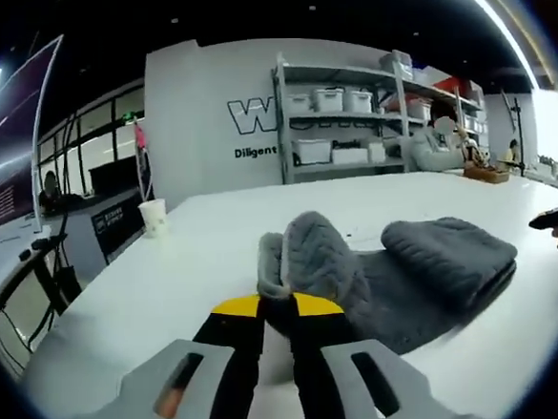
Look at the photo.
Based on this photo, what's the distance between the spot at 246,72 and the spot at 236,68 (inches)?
5.9 in
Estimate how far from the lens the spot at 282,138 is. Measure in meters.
2.338 m
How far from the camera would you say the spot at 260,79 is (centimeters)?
219.9 cm
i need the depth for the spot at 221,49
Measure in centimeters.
195.8 cm
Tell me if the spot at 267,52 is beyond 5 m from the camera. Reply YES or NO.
NO
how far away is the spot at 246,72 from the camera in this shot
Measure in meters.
2.135 m
